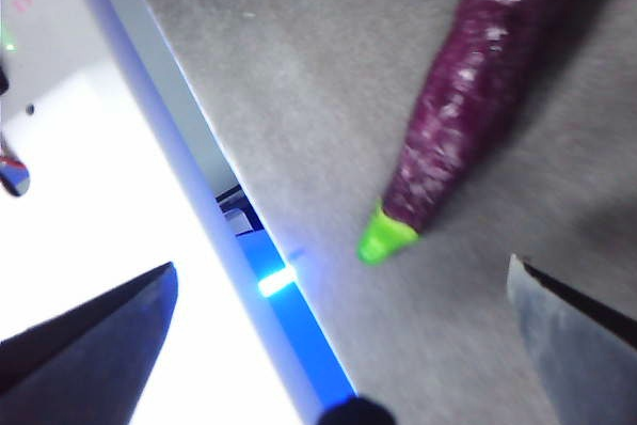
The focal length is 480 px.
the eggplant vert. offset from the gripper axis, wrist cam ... up 4.3 centimetres
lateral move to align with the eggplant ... right 4.4 centimetres
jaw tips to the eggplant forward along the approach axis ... 4.6 centimetres
